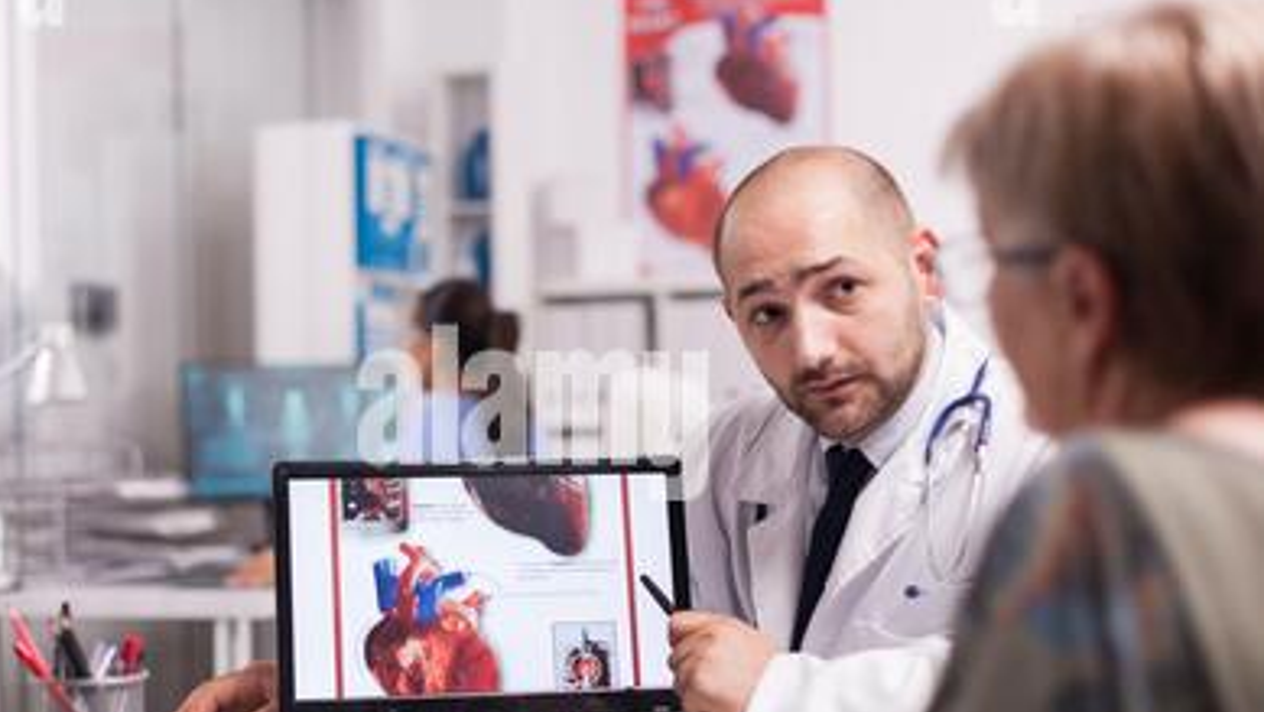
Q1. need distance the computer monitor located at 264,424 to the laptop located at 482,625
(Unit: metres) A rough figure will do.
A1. 2.5

